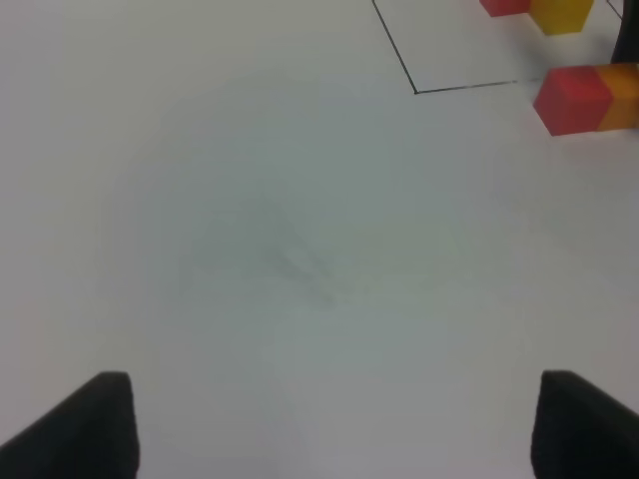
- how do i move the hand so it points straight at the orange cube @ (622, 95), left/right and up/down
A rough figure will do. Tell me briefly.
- That's 0.21 metres right and 0.00 metres up.
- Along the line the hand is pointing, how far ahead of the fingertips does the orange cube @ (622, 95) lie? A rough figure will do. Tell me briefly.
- About 0.34 metres, forward only.
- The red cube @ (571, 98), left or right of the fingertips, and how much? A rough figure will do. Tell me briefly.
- Approximately 0.17 metres right.
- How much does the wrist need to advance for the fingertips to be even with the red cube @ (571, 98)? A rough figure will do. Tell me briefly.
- 0.34 metres more.
